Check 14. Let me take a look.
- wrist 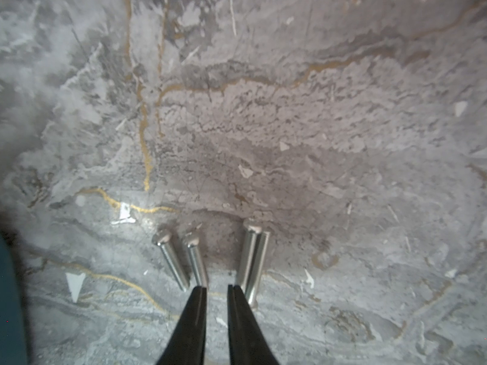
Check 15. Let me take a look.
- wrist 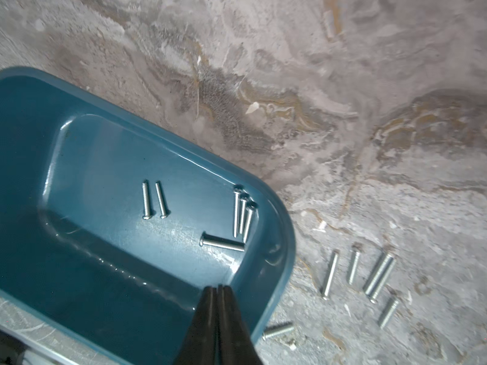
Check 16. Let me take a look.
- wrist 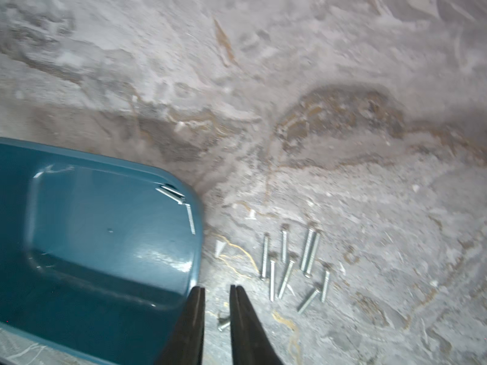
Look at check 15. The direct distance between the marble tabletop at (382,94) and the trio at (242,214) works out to 15.2 centimeters.
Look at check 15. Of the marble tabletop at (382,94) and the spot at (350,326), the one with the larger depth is the spot at (350,326).
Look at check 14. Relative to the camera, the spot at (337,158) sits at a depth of 9.8 centimeters.
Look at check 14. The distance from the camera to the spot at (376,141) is 9.8 centimeters.
